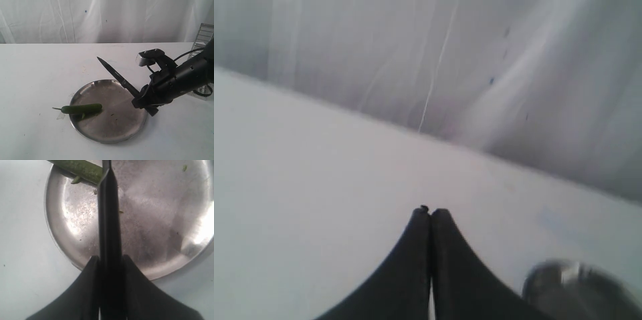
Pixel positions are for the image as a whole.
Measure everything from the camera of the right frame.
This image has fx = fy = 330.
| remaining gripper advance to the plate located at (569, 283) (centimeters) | 27.3 |
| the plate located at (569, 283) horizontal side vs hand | right |
